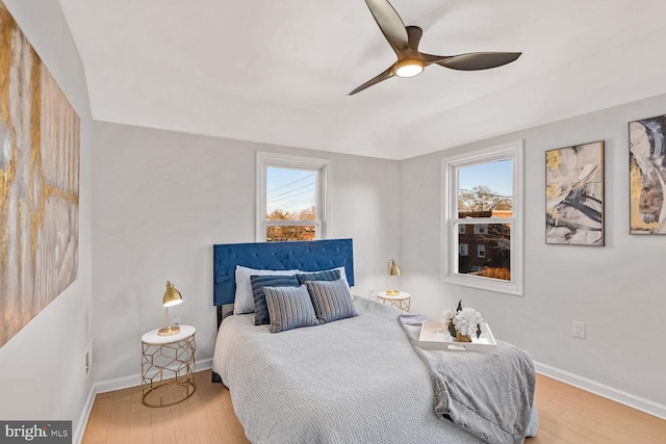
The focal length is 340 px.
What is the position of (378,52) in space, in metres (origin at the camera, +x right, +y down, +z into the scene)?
(0.33, -1.23, 2.45)

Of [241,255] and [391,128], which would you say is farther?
[391,128]

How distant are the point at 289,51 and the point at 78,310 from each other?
7.33 feet

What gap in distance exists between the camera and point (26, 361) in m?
1.23

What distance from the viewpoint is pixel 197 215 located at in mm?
3156

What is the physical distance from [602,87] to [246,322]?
10.9 feet

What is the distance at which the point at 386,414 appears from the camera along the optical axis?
1.57 m

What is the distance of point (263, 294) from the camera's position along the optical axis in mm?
2854

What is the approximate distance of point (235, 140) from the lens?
3.36 meters

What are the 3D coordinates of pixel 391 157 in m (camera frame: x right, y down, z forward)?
(0.77, -0.84, 4.40)

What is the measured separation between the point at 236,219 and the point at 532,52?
2833 millimetres

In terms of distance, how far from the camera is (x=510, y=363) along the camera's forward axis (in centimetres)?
202

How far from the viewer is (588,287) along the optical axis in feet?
8.98

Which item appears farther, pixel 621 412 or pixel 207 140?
pixel 207 140

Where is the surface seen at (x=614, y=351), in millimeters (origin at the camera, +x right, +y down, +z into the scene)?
(2167, 1001, 2592)

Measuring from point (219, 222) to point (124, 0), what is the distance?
6.12 feet

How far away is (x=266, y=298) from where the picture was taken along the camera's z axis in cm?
275

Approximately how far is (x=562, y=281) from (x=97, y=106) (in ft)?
13.6

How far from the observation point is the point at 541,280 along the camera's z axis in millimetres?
3043

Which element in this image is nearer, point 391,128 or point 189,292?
point 189,292

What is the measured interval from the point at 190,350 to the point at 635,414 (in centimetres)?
354

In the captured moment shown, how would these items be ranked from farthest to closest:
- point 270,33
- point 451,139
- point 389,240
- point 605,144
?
point 389,240, point 451,139, point 605,144, point 270,33

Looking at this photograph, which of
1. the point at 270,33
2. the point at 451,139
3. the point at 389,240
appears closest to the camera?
the point at 270,33
